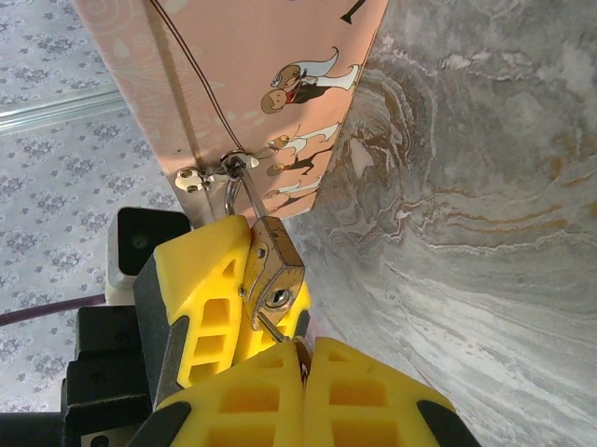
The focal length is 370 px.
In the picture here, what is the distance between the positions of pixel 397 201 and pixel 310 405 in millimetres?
101

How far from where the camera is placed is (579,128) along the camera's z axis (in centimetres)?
7.0

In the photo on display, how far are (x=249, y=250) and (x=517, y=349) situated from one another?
0.287ft

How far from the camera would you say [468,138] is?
0.099 meters

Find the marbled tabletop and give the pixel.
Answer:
[484,187]

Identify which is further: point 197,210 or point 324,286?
point 324,286

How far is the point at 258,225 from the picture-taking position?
0.396 ft

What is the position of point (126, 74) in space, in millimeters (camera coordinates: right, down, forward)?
(-47, -40, 97)

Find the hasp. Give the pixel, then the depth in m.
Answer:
[215, 171], 0.160 m

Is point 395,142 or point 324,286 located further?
point 324,286

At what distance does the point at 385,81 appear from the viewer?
0.420ft

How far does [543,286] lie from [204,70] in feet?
0.361

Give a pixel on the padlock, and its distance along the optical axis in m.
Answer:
(272, 265), 0.109 m

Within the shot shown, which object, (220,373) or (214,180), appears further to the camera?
(214,180)

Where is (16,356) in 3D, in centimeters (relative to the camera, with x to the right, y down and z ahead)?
(-47.9, 22.5, 60.8)

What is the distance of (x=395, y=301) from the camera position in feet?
0.594

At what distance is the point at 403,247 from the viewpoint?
6.11 inches

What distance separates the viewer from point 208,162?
0.505 ft

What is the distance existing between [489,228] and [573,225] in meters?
0.025

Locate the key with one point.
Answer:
(276, 330)

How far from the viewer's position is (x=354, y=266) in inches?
8.90

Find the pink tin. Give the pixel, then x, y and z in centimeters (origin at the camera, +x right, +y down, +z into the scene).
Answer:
[233, 75], at (-2.1, -4.7, 11.5)
